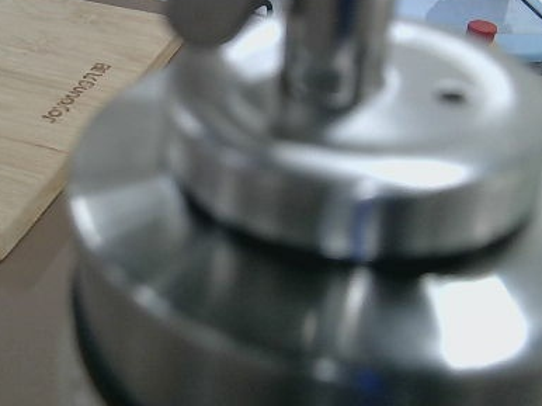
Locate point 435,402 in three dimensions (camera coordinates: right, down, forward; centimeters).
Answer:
(3.4, 4.1, 13.9)

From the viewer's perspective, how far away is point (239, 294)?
140mm

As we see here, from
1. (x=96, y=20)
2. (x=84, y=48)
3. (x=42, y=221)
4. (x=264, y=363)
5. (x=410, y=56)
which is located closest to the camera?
(x=264, y=363)

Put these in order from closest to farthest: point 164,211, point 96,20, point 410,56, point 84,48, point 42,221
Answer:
point 164,211 → point 410,56 → point 42,221 → point 84,48 → point 96,20

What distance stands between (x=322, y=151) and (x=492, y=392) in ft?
0.208

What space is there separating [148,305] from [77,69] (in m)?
0.272

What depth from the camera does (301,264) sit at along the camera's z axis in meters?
0.147

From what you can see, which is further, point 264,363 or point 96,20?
point 96,20

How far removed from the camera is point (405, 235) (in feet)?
0.485

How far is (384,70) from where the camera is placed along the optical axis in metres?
0.169

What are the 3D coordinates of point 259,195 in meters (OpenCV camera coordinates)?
(-0.003, -0.002, 0.147)

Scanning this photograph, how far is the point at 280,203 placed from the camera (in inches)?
5.75

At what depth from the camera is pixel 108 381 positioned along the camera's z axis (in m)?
0.158

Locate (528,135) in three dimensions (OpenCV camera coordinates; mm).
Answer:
(65, -17, 169)

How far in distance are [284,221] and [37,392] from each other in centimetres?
13.4

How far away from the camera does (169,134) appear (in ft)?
0.533

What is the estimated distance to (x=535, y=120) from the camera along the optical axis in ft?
0.572

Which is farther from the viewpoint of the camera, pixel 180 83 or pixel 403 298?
pixel 180 83

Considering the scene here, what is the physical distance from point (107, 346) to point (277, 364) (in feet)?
0.148

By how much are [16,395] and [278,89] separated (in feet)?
0.481

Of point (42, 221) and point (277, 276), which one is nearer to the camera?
point (277, 276)

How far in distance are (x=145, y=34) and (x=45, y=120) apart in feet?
0.386

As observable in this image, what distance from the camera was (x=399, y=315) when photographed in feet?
0.465
